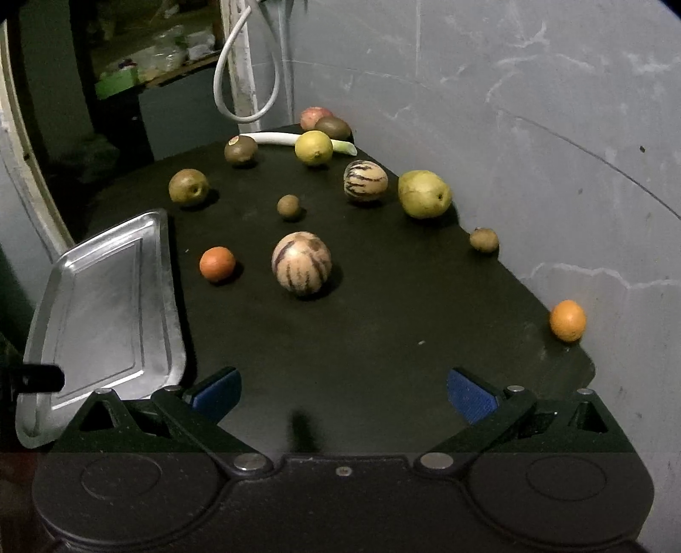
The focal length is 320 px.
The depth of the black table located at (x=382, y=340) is 243 mm.
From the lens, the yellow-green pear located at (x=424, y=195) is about 315 mm away.
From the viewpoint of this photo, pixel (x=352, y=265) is 303 mm away.
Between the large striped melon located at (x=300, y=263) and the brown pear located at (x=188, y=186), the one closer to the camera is the large striped melon.
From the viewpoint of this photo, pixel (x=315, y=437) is 191 mm away.
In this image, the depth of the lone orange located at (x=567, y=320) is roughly 213 mm.
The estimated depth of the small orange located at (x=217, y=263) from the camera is 277 mm.
